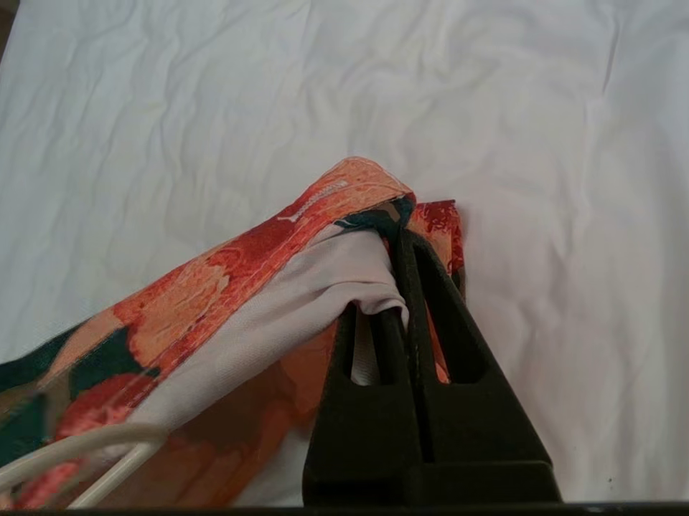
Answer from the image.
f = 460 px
Of the spot at pixel [522, 364] and the spot at pixel [204, 185], the lower depth value goes to the spot at pixel [522, 364].
The range from the camera to the spot at pixel [540, 32] is 11.3 inches.
The spot at pixel [672, 64] appears at a camera distance of 9.7 inches.
Looking through the camera, the spot at pixel [433, 31] is about 12.9 inches away.
Weighing the spot at pixel [103, 205] against the spot at pixel [632, 379] for camera distance, the nearer is the spot at pixel [632, 379].
From the spot at pixel [103, 205] to the spot at pixel [632, 379] it is 20.8 inches.
A straight line from the spot at pixel [522, 364] to the spot at pixel [540, 32] would be 8.2 inches long.
